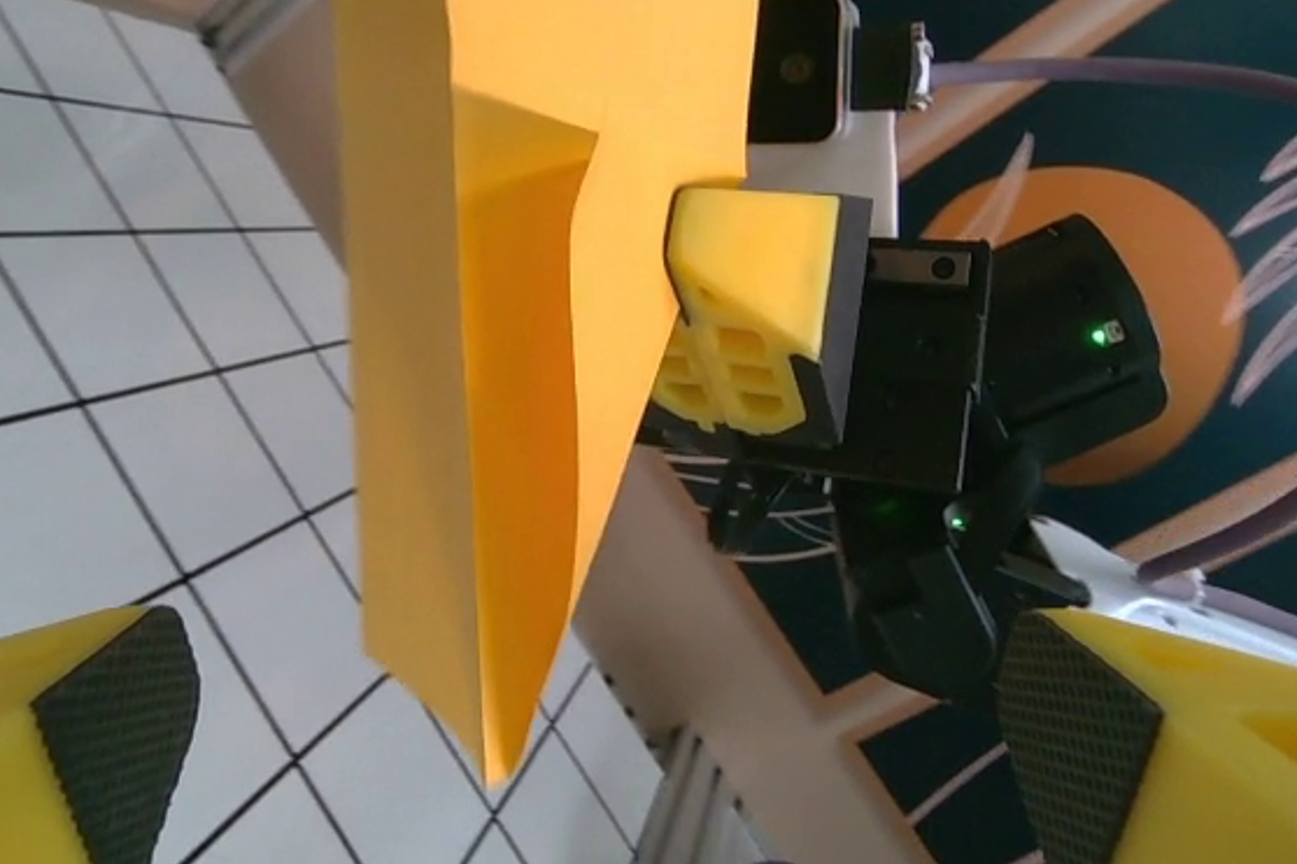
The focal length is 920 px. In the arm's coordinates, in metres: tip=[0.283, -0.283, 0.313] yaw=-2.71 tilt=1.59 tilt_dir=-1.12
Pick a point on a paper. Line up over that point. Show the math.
Paper: at (543, 217)
Going straight down, the gripper lands: below the image
Error right in the image ≈ -0.027 m
Error up in the image ≈ 0.052 m
Image right, in the arm's axes = (cos(yaw), sin(yaw)) = (cos(-2.71), sin(-2.71)) = (-0.908, -0.418)
Image up, in the arm's axes = (-sin(yaw), cos(yaw)) = (0.418, -0.908)
Move = error right · image right + error up · image up = -0.027 · (-0.908, -0.418) + 0.052 · (0.418, -0.908) = (0.046, -0.036) m
New position = tip + move = (0.283, -0.283) + (0.046, -0.036) = (0.329, -0.319) m
Length of the move = √(0.046² + (-0.036)²) = 0.058 m
Lined up before moving (within 0.02 m)? 0.058 ≥ 0.02, so no
